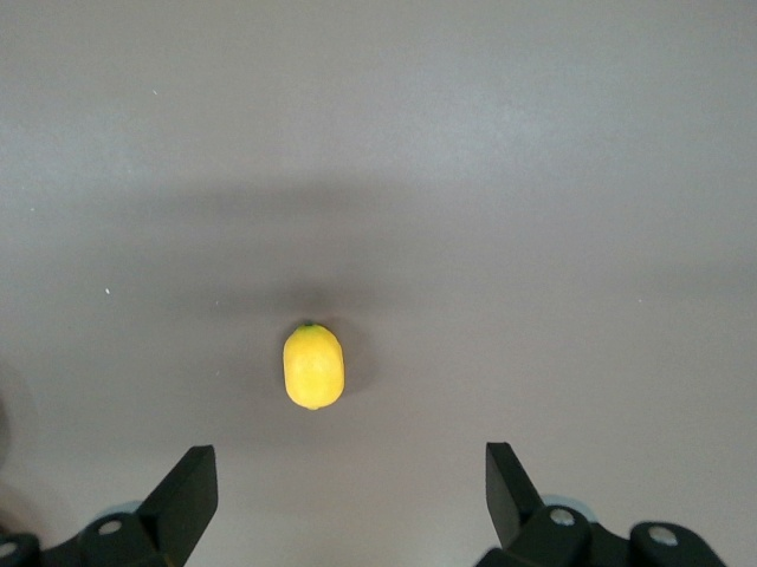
Operator: How far must I push the gripper forward so the fingertips line up with the lemon? Round it.
Robot: about 27cm
Operator: The lemon, relative to the gripper: left side or right side?
Robot: left
